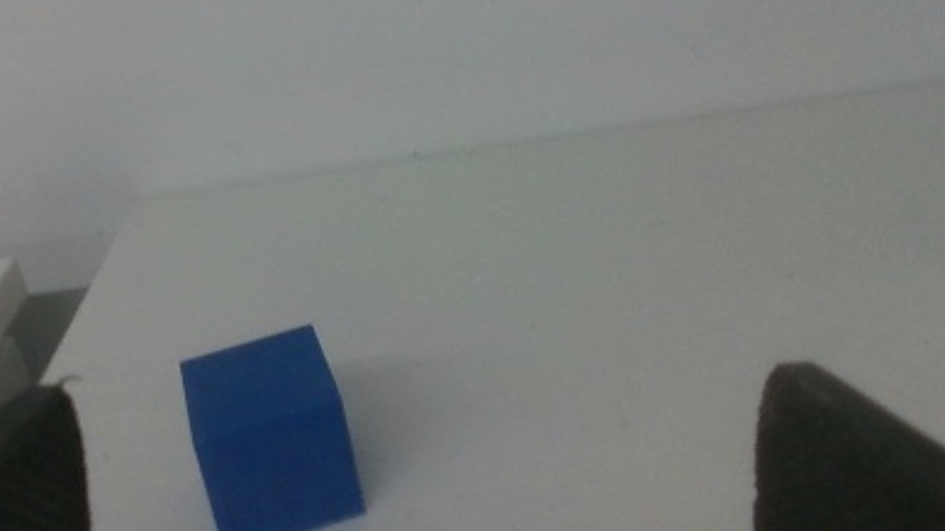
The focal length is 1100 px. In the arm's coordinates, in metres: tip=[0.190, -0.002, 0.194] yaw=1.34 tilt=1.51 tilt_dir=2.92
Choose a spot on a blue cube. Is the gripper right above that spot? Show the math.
Blue cube: at (269, 437)
Going straight down, the gripper lands: below the image
Offset right in the image ≈ -0.064 m
Offset up in the image ≈ 0.193 m
Image right, in the arm's axes = (cos(yaw), sin(yaw)) = (cos(1.34), sin(1.34)) = (0.229, 0.973)
Image up, in the arm's axes = (-sin(yaw), cos(yaw)) = (-0.973, 0.229)
Move = offset right × image right + offset up × image up = -0.064 × (0.229, 0.973) + 0.193 × (-0.973, 0.229) = (-0.202, -0.018) m
Goal = tip + move = (0.190, -0.002) + (-0.202, -0.018) = (-0.012, -0.020) m
Distance to move = √((-0.202)² + (-0.018)²) = 0.203 m
Lined up (within 0.02 m)? 0.203 ≥ 0.02, so no
